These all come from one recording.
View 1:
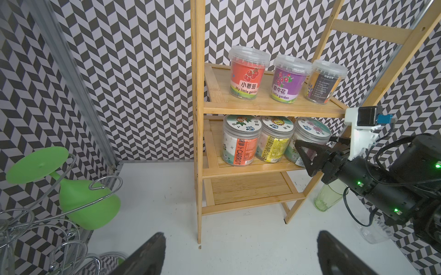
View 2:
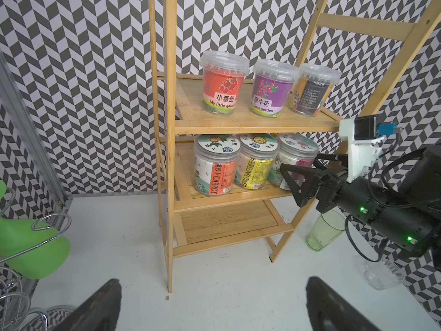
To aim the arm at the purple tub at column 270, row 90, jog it 93 mm to the right and 68 mm up.
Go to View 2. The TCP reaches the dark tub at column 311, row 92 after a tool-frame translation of 167 mm to the right, 63 mm up and 260 mm forward.
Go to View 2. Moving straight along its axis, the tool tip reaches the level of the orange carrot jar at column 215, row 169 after 220 mm.
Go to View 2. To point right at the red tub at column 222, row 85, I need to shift 23 mm to the right and 75 mm up.
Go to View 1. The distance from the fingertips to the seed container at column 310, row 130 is 324 mm.
